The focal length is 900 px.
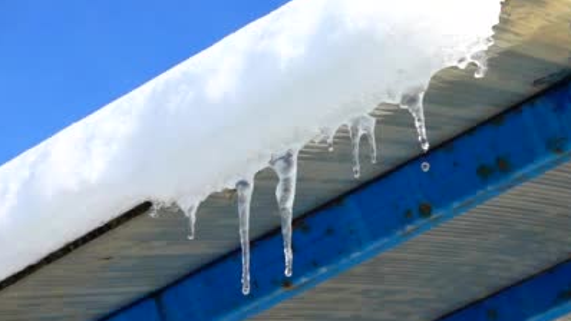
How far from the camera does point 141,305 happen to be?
12.3ft

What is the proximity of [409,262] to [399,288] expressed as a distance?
0.85 feet

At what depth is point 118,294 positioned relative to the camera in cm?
362

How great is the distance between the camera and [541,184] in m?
3.58

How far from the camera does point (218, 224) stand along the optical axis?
3.30m

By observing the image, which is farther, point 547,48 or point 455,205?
point 455,205

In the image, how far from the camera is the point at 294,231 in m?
3.48

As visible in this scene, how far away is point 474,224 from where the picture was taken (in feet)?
12.5

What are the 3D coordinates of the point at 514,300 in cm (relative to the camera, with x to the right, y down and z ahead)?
(112, 69, 434)

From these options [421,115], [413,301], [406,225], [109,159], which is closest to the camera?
[421,115]

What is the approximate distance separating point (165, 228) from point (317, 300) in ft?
4.15

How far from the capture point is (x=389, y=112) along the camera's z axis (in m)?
2.80

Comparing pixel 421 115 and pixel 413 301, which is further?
pixel 413 301

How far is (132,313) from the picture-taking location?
12.3 feet

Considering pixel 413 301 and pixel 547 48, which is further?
pixel 413 301

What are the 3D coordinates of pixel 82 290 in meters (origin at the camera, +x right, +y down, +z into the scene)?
(-0.77, 0.49, 3.45)

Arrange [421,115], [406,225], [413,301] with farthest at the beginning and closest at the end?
[413,301] > [406,225] > [421,115]

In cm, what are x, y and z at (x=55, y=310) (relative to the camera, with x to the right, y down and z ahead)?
(-90, 59, 358)

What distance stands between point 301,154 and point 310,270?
667 millimetres

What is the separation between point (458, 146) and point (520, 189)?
58 centimetres

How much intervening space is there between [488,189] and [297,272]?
2.67 feet

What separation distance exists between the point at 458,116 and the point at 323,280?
894 millimetres

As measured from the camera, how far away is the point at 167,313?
3.71 meters
